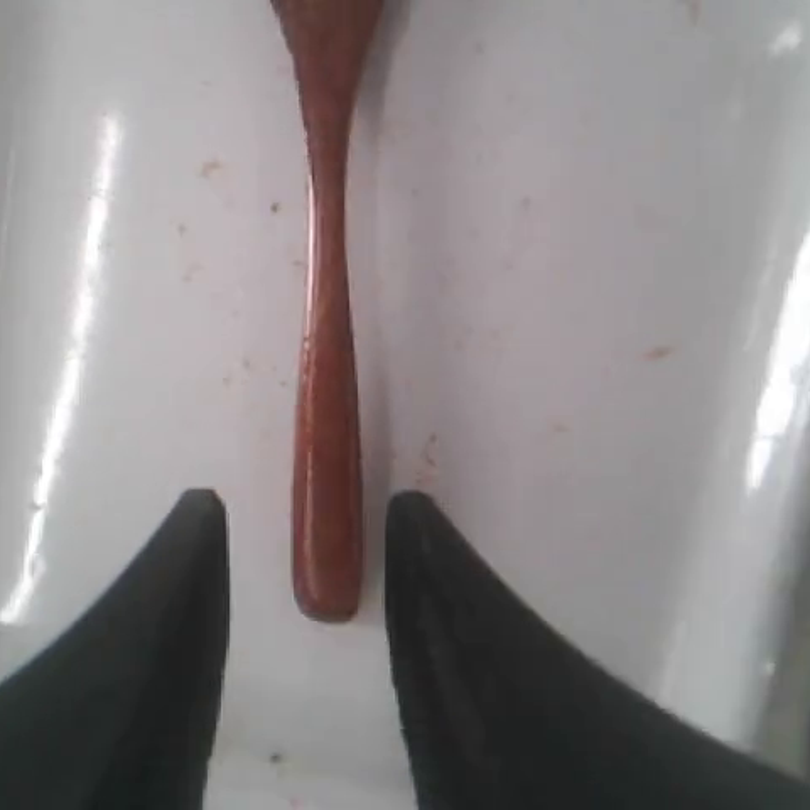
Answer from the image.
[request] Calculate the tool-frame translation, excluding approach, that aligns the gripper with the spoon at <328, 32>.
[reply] 0.6cm right and 7.6cm up.
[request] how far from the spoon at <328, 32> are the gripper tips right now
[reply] About 10.0cm.
